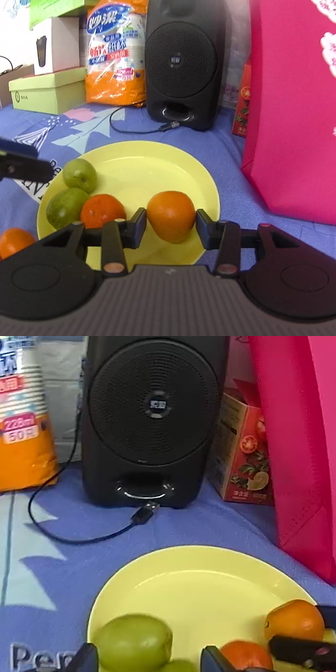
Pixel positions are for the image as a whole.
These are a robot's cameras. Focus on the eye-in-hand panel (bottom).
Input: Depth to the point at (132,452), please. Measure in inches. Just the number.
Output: 13.2
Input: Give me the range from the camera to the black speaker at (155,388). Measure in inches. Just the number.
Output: 12.3
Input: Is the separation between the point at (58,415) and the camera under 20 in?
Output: Yes
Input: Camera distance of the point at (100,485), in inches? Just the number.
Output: 13.8
